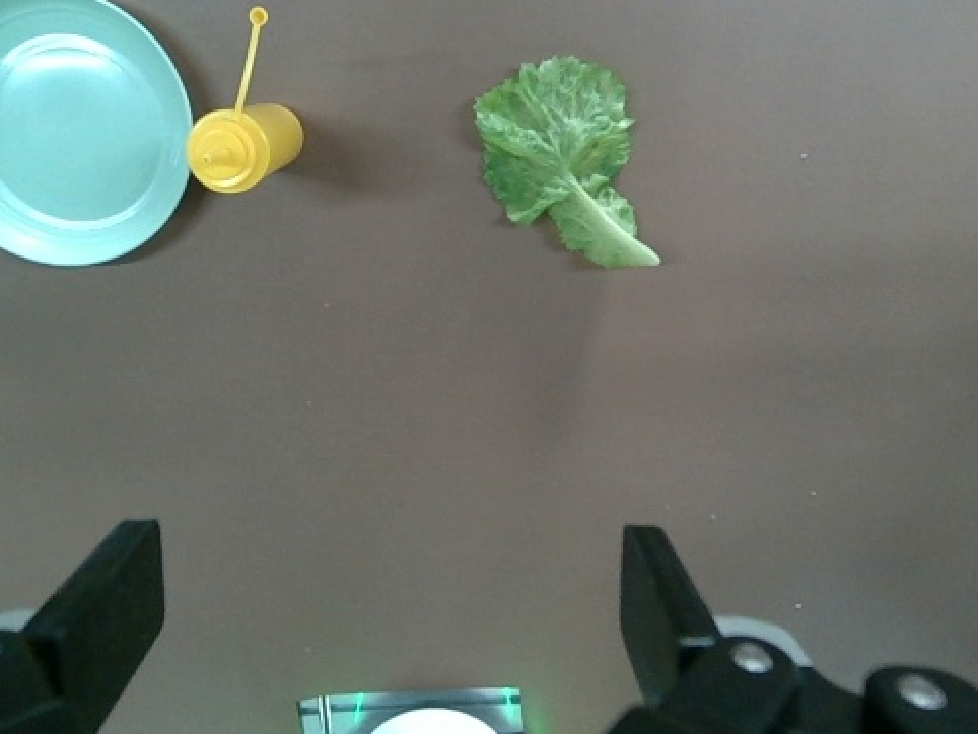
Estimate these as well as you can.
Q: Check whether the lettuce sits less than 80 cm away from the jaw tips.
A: yes
